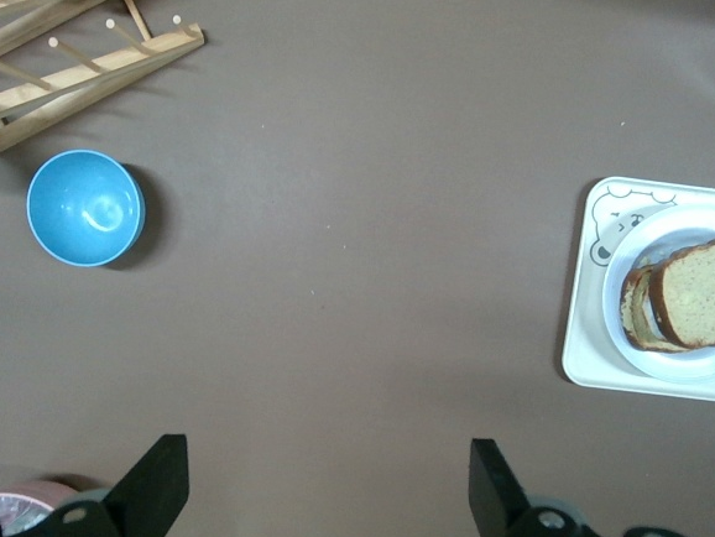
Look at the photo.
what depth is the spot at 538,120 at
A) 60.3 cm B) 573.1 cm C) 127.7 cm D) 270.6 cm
A
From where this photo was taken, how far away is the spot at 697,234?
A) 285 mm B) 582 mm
B
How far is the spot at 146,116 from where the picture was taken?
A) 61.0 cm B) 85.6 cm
A
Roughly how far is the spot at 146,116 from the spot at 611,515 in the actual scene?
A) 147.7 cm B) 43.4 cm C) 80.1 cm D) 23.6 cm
C
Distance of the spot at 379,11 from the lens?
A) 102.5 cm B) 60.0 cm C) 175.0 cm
B
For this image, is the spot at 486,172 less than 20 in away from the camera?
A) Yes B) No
B
